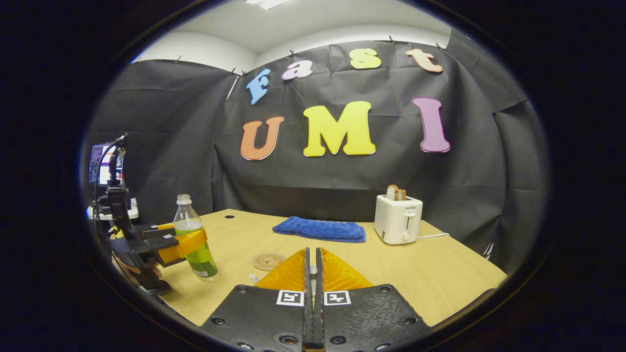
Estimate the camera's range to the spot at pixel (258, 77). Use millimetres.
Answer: 1018
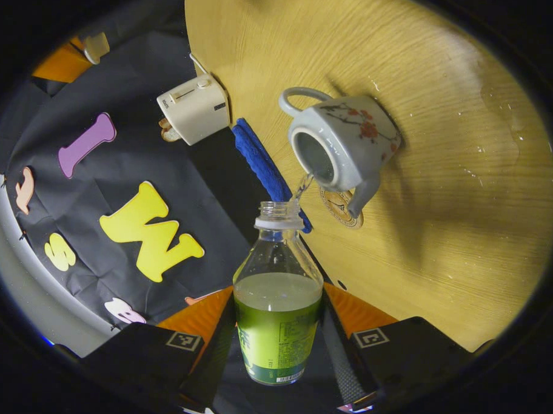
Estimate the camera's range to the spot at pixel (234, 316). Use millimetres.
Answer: 110
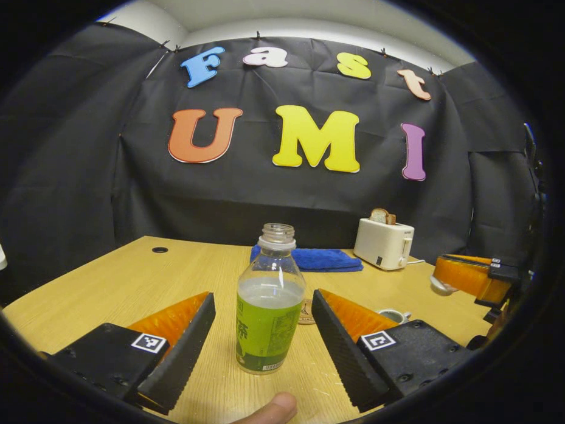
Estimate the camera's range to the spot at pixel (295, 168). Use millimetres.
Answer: 673
